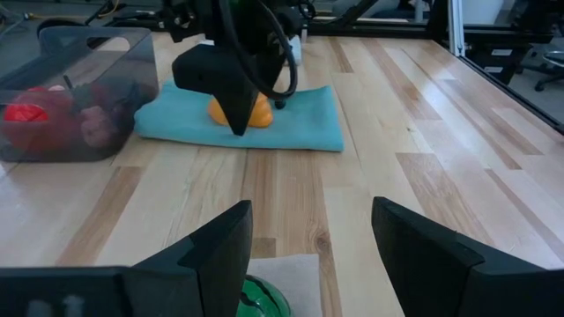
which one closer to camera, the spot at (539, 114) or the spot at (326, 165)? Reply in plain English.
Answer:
That would be the spot at (326, 165).
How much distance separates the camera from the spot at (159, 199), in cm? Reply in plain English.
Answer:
I'd say 25.7 cm.
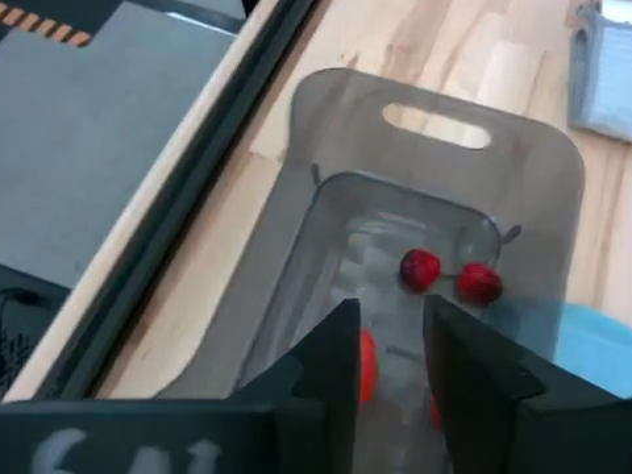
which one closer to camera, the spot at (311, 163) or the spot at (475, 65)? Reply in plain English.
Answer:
That would be the spot at (311, 163).
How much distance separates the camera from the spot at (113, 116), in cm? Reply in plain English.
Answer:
I'd say 134.5 cm.
